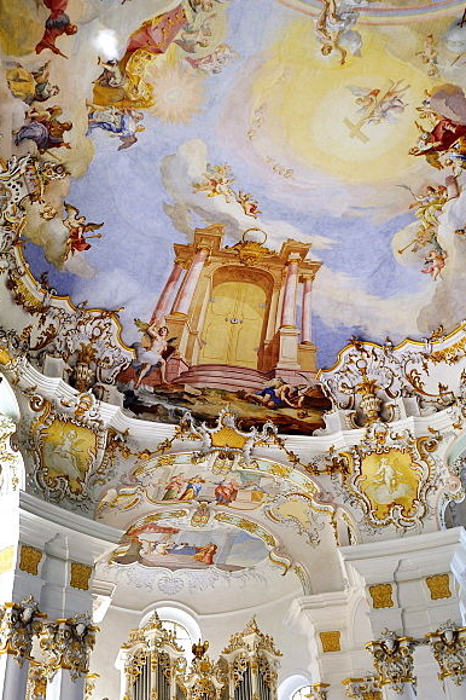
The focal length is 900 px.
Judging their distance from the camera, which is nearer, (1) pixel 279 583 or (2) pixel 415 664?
(2) pixel 415 664

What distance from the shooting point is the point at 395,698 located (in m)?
16.2

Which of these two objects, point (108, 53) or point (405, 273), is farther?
point (405, 273)

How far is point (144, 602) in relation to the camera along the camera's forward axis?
75.8ft

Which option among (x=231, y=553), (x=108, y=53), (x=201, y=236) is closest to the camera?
(x=108, y=53)

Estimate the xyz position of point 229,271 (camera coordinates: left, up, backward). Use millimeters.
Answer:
(69, 1620, -18601)

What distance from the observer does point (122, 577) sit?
22572 mm

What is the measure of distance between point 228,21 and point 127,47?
1804 mm

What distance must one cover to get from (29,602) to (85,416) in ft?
12.7

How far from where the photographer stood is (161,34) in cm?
1534

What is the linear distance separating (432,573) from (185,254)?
7817 millimetres

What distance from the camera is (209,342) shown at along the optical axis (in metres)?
19.0

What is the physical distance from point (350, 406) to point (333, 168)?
4.98 meters

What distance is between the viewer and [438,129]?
17.0m

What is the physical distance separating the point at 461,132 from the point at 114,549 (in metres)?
10.2

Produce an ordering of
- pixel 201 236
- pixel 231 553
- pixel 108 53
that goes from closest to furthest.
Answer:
1. pixel 108 53
2. pixel 201 236
3. pixel 231 553

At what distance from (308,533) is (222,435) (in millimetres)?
3639

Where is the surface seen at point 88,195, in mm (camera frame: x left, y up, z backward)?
(2708, 2899, -16782)

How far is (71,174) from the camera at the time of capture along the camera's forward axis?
53.8 ft

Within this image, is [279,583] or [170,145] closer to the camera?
[170,145]

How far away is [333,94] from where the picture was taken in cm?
1659

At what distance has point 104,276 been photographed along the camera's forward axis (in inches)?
698

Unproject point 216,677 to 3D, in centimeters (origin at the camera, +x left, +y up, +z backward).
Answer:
(35, -682, -1884)
